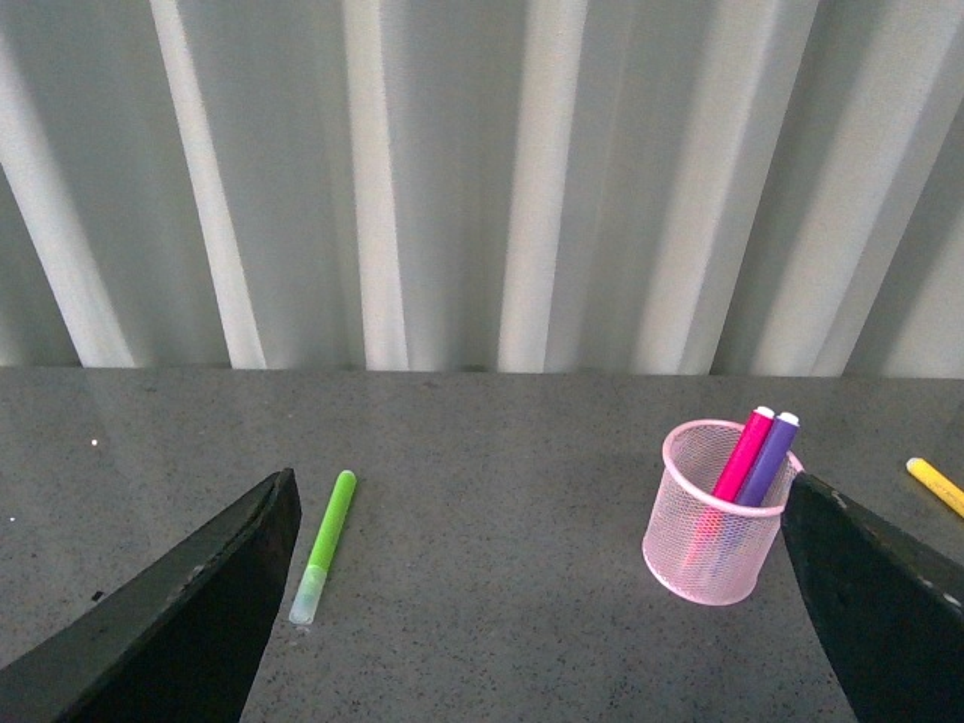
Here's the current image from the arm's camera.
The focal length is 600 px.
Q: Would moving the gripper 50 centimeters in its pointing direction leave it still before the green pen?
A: nope
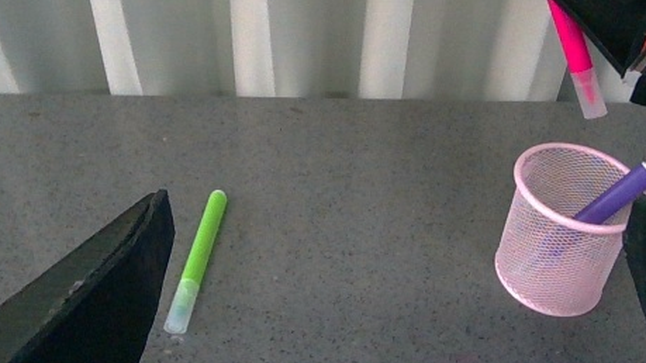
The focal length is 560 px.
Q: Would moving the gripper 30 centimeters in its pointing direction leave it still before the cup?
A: nope
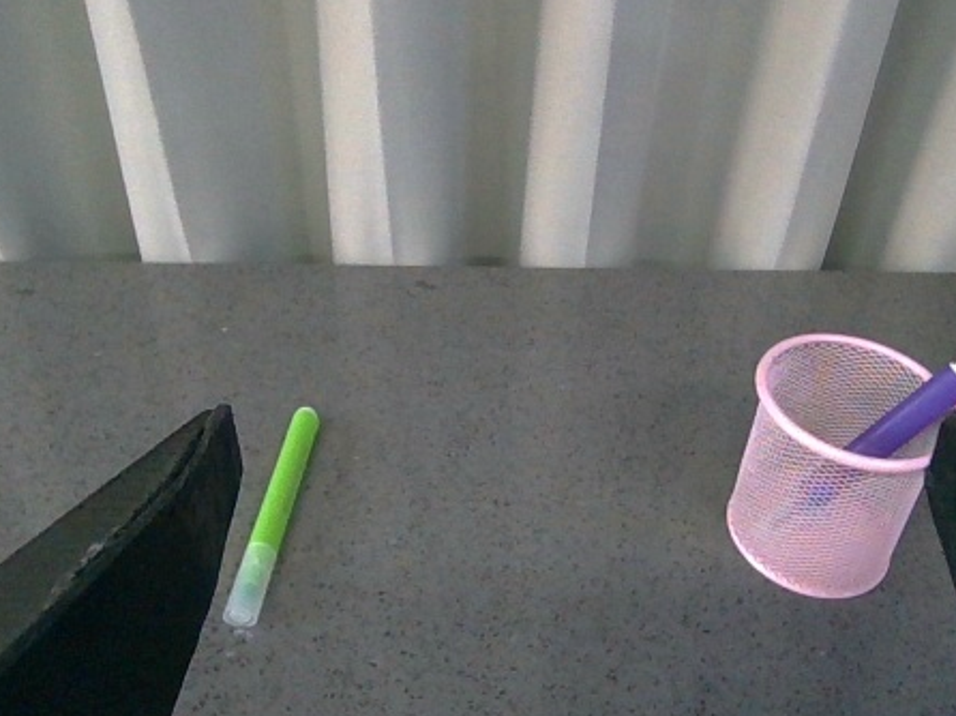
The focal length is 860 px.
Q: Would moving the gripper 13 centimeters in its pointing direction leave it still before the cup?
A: yep
